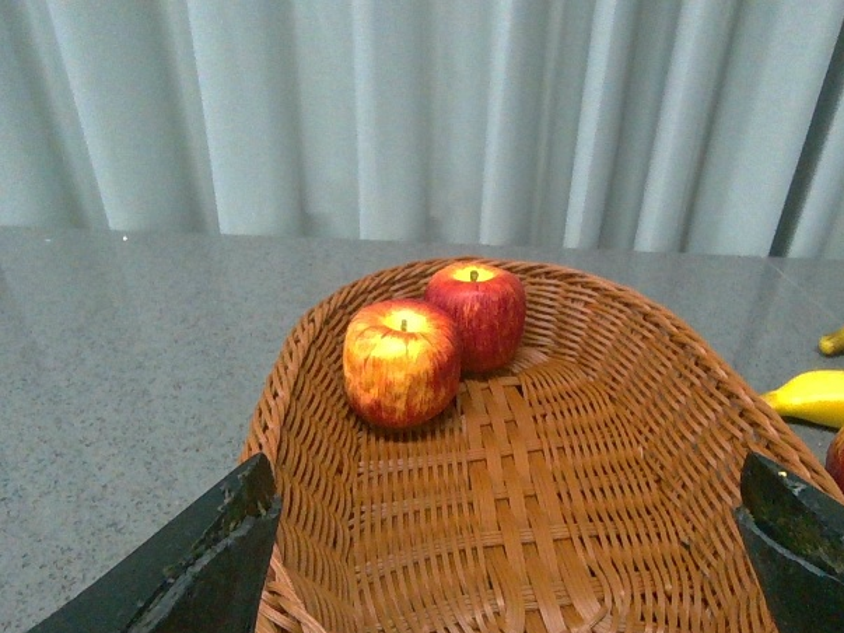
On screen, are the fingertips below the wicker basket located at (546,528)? No.
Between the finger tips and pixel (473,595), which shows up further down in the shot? Pixel (473,595).
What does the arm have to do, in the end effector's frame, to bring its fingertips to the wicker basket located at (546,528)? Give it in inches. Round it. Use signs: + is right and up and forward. 2, -6, 4
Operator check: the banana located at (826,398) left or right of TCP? right
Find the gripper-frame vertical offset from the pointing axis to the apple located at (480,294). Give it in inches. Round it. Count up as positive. -3
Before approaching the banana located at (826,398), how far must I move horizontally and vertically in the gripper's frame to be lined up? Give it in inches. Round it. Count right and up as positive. 9, -5
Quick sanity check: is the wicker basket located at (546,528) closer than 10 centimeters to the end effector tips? No.
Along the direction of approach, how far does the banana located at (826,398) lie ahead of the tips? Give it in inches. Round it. 8
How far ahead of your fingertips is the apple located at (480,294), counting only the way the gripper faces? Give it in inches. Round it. 9
